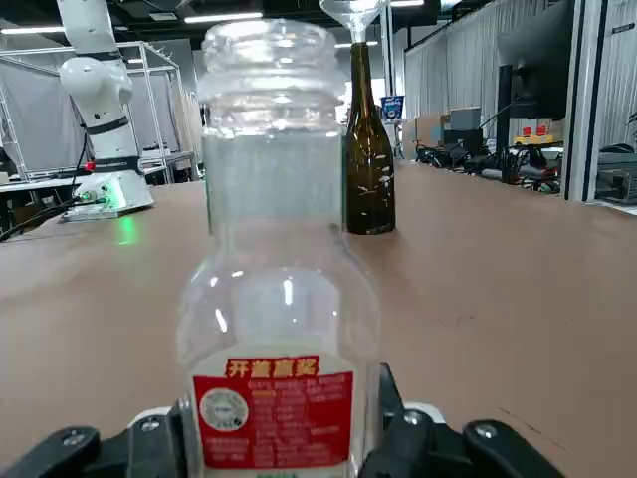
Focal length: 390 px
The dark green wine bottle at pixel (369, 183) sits 614 millimeters from the camera.
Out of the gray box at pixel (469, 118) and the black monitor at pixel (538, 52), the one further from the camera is the gray box.
